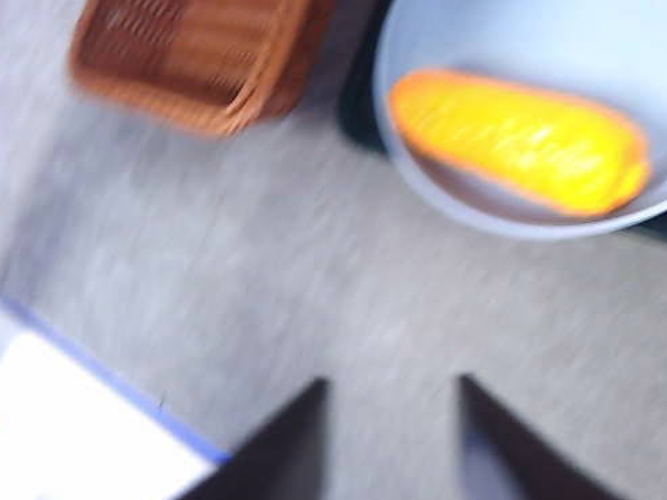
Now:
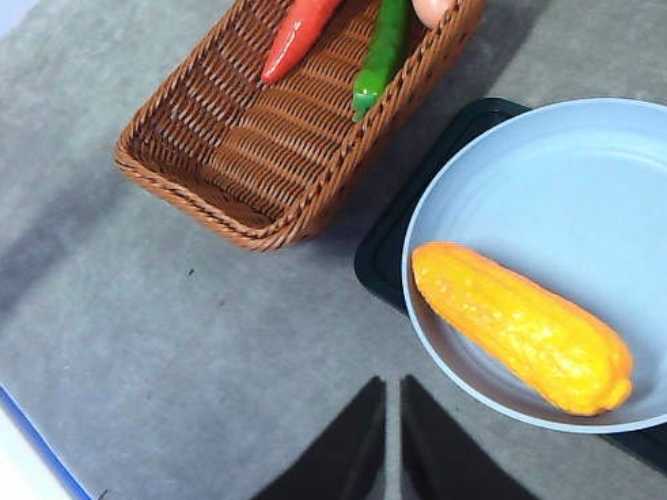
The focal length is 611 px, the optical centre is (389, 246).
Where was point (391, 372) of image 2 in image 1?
[404, 224]
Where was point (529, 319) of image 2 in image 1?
[522, 125]
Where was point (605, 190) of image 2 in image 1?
out of view
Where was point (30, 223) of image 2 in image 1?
[25, 171]
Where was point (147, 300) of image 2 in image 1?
[151, 216]
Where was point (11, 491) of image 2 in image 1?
[82, 419]
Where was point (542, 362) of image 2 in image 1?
[545, 166]
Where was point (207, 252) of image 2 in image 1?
[193, 152]
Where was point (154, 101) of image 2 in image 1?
[91, 5]
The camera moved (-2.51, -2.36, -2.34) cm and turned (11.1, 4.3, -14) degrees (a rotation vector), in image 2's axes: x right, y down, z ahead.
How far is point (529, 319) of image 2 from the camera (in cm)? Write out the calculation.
Same point in image 1: (522, 125)
Lens distortion: small
Without the rotation = (522, 125) rotated by (-11.1, -4.3, 14) degrees = (484, 274)
Parallax in x = 484 - 529 = -45 px
Pixels from centre = 484 - 389 = 95 px
Depth = (focal length · move right - pixels from centre · move ahead) / parallax = (611 · (-2.51) - 95 · (-2.34)) / (-45) = (-1533.61 - (-222.3)) / (-45) = -1311.31 / (-45) = 29.1 cm
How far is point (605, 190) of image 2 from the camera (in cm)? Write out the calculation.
Same point in image 1: out of view, so can't triangulate
Depth by eye ≈ 36.6 cm
